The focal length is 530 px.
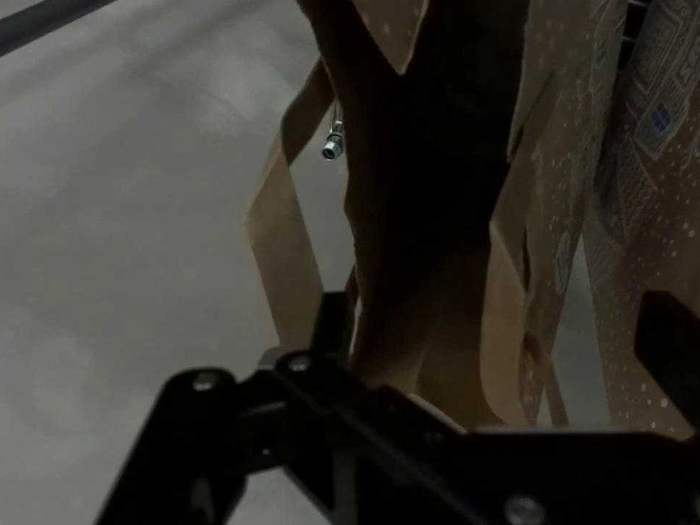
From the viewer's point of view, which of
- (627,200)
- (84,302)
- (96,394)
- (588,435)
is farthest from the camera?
(84,302)

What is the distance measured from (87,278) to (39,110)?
0.274 metres

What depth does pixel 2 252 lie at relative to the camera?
577 mm

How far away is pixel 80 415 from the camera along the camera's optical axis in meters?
0.498

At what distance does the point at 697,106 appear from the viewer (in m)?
0.331

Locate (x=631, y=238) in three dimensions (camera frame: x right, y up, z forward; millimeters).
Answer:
(217, 19, 394)

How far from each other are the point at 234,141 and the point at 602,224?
53.7 cm

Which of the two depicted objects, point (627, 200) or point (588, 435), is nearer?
point (588, 435)

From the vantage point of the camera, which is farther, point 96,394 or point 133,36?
point 133,36

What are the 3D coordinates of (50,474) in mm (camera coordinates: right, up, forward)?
(-244, -174, 463)

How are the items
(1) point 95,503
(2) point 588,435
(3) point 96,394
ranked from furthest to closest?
(3) point 96,394 > (1) point 95,503 > (2) point 588,435

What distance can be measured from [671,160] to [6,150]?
0.695 m

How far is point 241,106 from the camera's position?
848mm

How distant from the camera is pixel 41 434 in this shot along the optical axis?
48.0 cm

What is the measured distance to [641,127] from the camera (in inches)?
15.94

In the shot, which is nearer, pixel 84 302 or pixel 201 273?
pixel 84 302

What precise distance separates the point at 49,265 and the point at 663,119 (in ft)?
1.928

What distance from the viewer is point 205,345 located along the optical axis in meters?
0.577

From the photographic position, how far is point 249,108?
85.2 cm

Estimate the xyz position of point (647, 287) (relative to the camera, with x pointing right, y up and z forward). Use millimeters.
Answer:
(206, -18, 354)

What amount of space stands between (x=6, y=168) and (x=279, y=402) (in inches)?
26.23

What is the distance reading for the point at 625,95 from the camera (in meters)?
0.442
